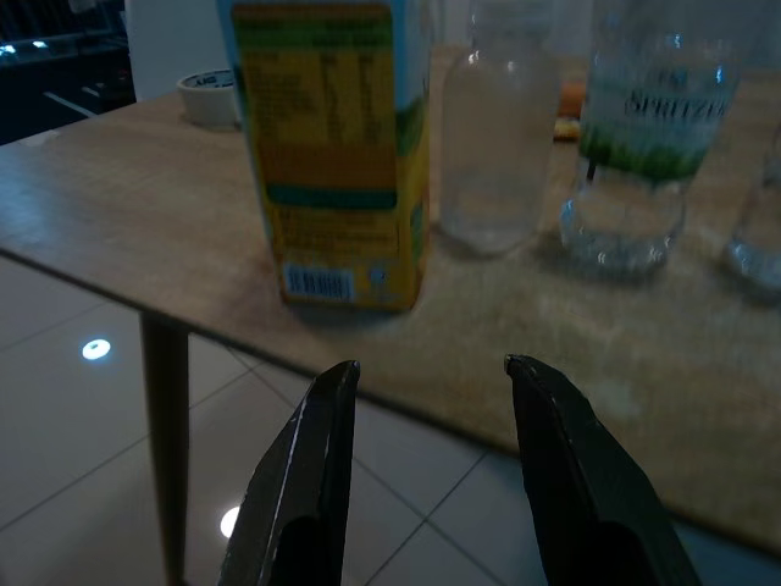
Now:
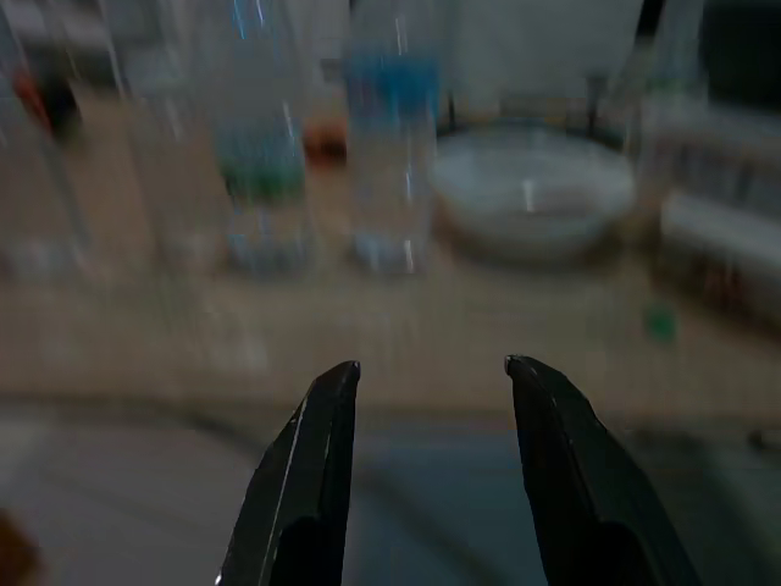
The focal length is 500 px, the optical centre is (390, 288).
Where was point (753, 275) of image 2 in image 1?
out of view
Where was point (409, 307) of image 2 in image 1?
out of view
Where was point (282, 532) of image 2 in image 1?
on the gripper
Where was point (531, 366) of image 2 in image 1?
on the gripper
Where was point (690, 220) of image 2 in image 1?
out of view
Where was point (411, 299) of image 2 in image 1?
out of view
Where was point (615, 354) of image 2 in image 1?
out of view
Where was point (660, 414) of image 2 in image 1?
out of view
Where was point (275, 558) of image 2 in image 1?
on the gripper
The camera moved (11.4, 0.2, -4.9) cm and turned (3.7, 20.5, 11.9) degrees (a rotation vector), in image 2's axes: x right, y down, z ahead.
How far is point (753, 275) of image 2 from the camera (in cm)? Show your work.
Match in image 1: out of view, so can't triangulate
Estimated depth ~ 28.5 cm
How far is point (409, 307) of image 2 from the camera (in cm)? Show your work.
Match in image 1: out of view, so can't triangulate
Estimated depth ~ 31.1 cm
